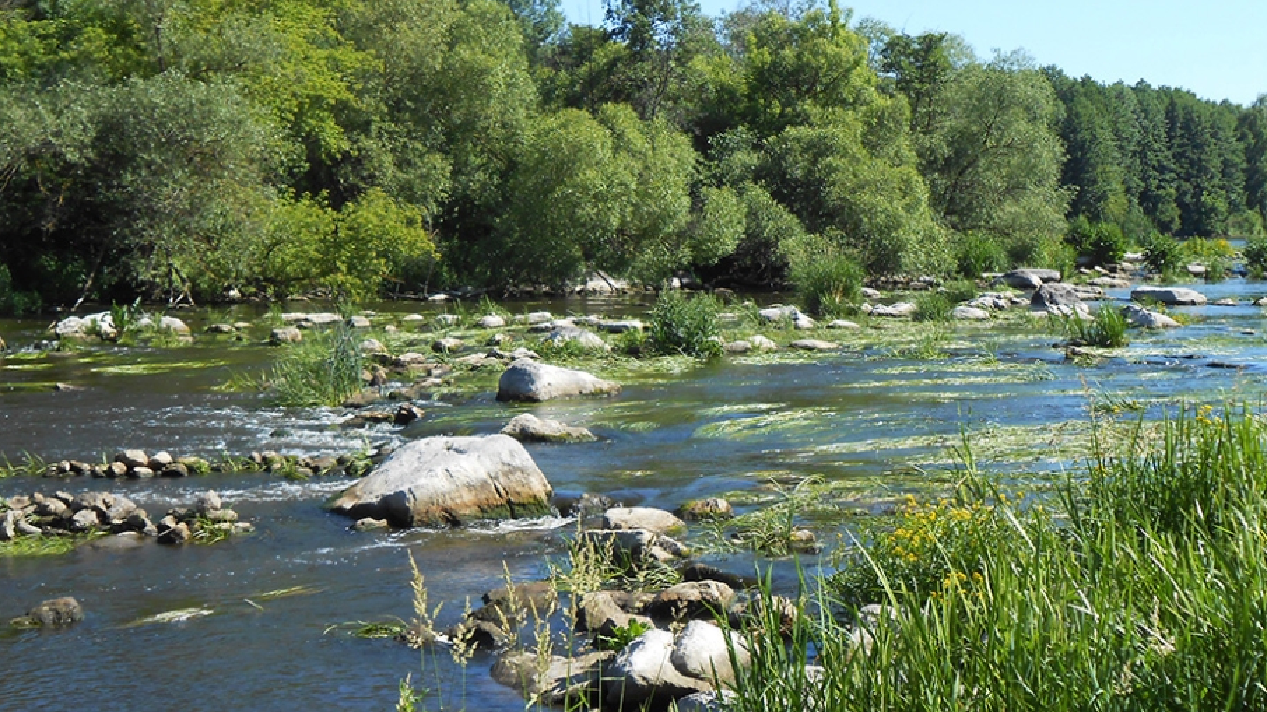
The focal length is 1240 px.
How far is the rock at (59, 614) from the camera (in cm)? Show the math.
Edges: (29, 619), (82, 607)
Real span ≈ 31.0 cm
Span in the image = √((82 − 29)² + (619 − 607)²) = 54 px
Depth = focal length × real span / span in the image = 1240 × 31.0 / 54 = 711.9 cm
